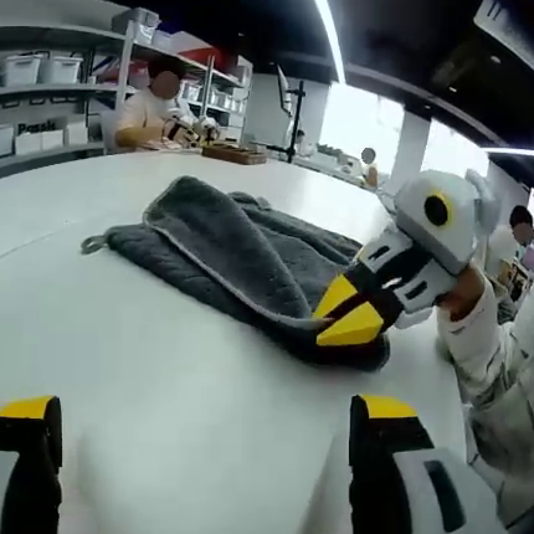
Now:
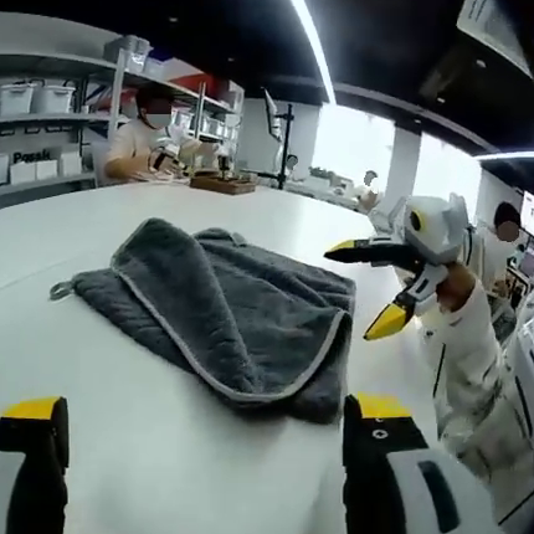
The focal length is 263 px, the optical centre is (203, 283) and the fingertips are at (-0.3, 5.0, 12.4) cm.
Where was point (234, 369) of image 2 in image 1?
[299, 310]
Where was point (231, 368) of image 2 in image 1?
[295, 309]
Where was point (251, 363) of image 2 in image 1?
[309, 307]
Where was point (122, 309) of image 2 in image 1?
[164, 260]
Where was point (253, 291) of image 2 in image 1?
[290, 248]
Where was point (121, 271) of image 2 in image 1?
[156, 225]
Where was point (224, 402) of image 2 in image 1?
[283, 347]
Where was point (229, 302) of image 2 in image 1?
[277, 253]
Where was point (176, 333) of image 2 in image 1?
[228, 281]
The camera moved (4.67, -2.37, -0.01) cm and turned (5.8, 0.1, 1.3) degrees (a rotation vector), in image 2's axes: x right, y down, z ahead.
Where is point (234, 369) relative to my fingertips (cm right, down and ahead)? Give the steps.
In image 1: (299, 310)
Lens distortion: small
Corrected for the turn = (299, 310) rotated by (-5.8, -0.1, -1.3) degrees = (301, 335)
Shift in x = 301 − 234 = 67 px
Pixels from centre = 301 − 203 = 98 px
Depth = (focal length × move right − pixels from centre × move ahead) / shift = (263 × 4.67 − 98 × (-0.01)) / 67 = (1228.21 − (-0.98)) / 67 = 1229.19 / 67 = 18.3 cm
Right of the camera ≈ 2.3 cm
Down from the camera ≈ 6.2 cm
Offset = (right, down, depth) − fingertips = (2.3, 6.2, 18.3) − (-0.3, 5.0, 12.4) = (2.6, 1.2, 5.9) cm
Between the fingers? no
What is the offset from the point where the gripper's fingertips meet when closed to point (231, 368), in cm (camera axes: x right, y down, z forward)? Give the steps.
In image 1: (295, 309)
Lens distortion: small
Corrected for the turn = (295, 309) rotated by (-5.8, -0.1, -1.3) degrees = (297, 334)
Shift in x = 297 − 231 = 66 px
Pixels from centre = 297 − 203 = 94 px
Depth = (focal length × move right − pixels from centre × move ahead) / shift = (263 × 4.67 − 94 × (-0.01)) / 66 = (1228.21 − (-0.94)) / 66 = 1229.15 / 66 = 18.6 cm
Right of the camera ≈ 2.0 cm
Down from the camera ≈ 6.2 cm
Offset = (right, down, depth) − fingertips = (2.0, 6.2, 18.6) − (-0.3, 5.0, 12.4) = (2.3, 1.2, 6.2) cm
Between the fingers? no
